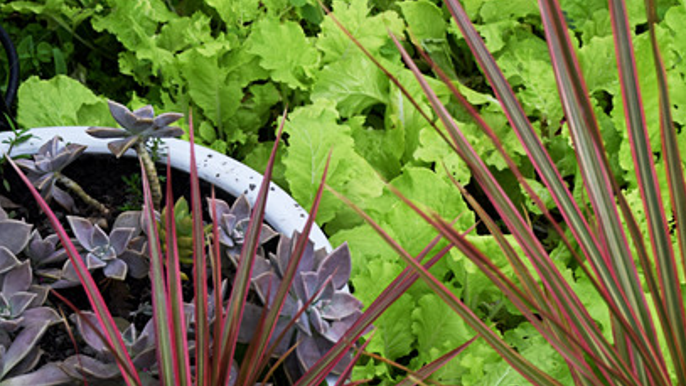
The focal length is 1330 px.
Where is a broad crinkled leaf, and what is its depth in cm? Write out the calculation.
Location: (331, 154)
Edges: (300, 108), (354, 225)
Size in the image = √((354 − 300)² + (225 − 108)²) = 129 px
Actual size ≈ 10.4 cm
Depth = focal length × actual size ÷ size in the image = 1330 × 10.4 ÷ 129 = 107.2 cm
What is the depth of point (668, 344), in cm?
65.8
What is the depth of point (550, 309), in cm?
71.2
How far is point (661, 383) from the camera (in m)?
0.662
